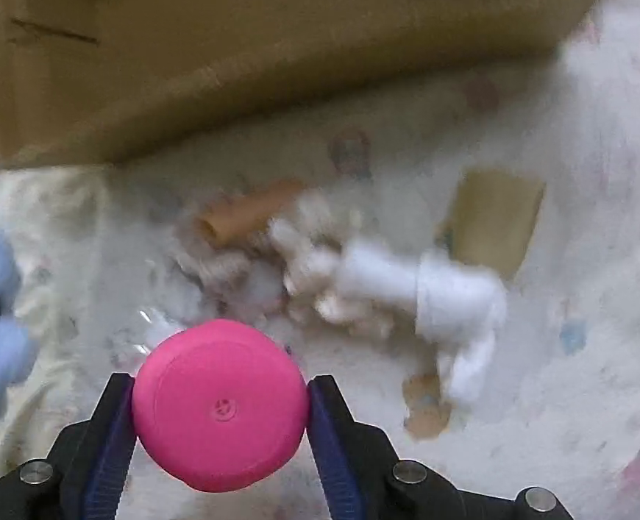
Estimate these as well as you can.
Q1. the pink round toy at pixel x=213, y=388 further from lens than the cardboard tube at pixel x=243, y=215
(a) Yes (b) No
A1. (b) No

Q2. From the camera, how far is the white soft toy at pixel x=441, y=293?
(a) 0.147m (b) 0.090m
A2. (a) 0.147m

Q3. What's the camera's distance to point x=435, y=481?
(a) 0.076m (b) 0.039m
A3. (a) 0.076m

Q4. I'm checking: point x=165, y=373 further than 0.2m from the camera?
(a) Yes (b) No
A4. (b) No

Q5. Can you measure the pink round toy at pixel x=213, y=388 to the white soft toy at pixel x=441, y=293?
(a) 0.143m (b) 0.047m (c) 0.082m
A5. (c) 0.082m

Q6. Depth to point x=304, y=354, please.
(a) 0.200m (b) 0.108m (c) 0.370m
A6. (a) 0.200m

